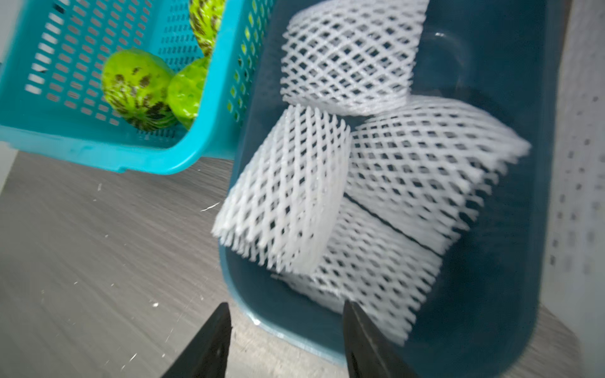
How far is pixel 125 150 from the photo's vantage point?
0.125m

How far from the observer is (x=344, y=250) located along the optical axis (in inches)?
5.41

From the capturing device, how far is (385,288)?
123 millimetres

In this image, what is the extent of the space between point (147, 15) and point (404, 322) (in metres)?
0.411

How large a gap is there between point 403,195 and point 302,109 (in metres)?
0.081

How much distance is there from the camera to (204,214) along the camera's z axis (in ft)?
0.757

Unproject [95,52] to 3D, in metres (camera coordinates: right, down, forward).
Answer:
(-0.224, -0.149, 0.243)

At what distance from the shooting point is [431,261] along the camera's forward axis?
12.4 centimetres

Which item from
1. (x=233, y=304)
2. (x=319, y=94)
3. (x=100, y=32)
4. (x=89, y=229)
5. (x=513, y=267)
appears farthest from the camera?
(x=89, y=229)

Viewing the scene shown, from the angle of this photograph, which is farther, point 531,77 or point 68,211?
point 68,211

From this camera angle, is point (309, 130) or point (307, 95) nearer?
point (309, 130)

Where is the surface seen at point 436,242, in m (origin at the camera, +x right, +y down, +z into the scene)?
(0.083, 0.027, 0.120)

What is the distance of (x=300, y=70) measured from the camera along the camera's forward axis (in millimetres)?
148

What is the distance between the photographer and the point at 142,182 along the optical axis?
0.271 metres

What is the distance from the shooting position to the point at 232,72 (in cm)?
11.4

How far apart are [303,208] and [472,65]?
16.7 centimetres

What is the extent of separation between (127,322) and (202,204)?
0.154m

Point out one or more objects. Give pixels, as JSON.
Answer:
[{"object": "dark blue tub", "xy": [491, 295]}]
